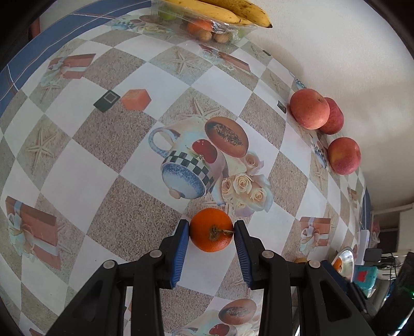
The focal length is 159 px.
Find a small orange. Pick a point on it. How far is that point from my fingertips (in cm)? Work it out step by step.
Where the fingertips would meet: pixel (209, 223), depth ≈ 13.1 cm
Small orange: pixel (211, 230), depth ≈ 10.7 cm
Ahead = object depth − fingertip depth = 10.7 − 13.1 = -2.4 cm
Right of the fingertips ≈ 0.2 cm
Down from the fingertips ≈ -0.1 cm
Distance = √(ahead² + right² + down²) = √((-2.4)² + 0.2² + (-0.1)²) = 2.4 cm
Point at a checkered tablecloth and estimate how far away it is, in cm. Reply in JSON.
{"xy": [108, 160], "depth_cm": 11.4}
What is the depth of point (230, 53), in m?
0.20
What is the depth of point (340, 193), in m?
0.24
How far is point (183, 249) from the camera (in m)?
0.09
